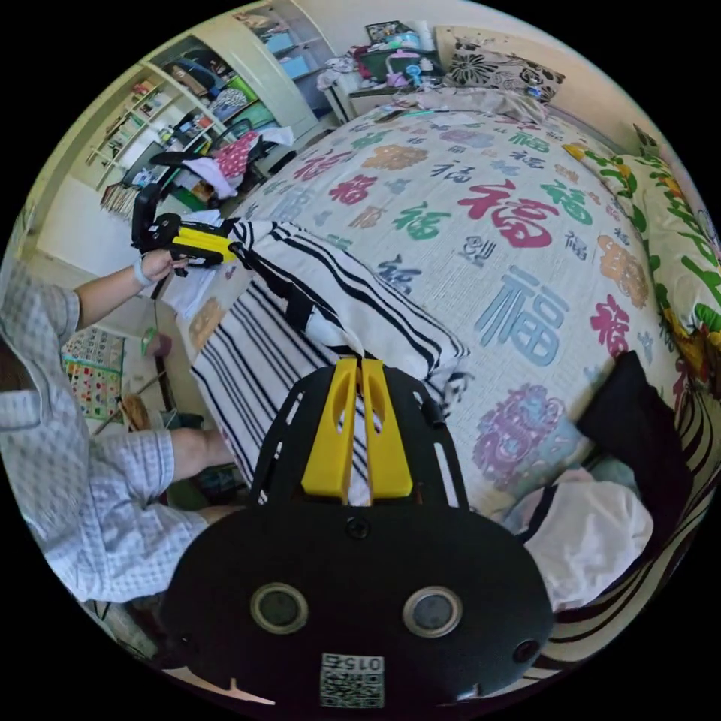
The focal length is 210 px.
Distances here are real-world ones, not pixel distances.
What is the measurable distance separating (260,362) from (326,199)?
43.8cm

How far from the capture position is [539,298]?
25.1 cm

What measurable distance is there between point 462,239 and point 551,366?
25.4 centimetres

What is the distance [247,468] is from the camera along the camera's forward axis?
37.7 cm

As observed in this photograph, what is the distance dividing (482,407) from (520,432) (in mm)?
70

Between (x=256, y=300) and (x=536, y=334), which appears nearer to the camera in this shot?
(x=536, y=334)

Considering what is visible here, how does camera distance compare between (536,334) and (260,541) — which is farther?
(536,334)

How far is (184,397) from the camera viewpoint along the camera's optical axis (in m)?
1.207

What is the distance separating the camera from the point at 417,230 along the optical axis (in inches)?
13.27

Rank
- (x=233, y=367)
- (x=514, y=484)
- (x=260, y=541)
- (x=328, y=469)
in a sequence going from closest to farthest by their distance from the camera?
(x=260, y=541), (x=328, y=469), (x=514, y=484), (x=233, y=367)

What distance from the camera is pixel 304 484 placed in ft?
0.196

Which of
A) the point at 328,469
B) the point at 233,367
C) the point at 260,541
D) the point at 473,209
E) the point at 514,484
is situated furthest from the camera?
the point at 233,367

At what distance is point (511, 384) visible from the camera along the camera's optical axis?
0.253 meters

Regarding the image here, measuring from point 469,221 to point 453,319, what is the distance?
0.207 meters

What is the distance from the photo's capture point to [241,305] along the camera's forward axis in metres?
0.459

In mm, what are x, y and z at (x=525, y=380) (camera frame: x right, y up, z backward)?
(230, -18, -247)

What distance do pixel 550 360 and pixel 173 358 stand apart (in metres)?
2.184

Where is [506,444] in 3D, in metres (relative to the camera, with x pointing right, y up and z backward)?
(0.200, -0.106, -0.243)

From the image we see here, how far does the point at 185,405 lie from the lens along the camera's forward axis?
1.187 m

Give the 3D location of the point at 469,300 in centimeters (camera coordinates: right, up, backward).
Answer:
(16.3, 10.3, -29.0)

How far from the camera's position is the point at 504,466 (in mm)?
239

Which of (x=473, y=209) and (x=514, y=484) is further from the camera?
(x=473, y=209)

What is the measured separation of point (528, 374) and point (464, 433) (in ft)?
0.414
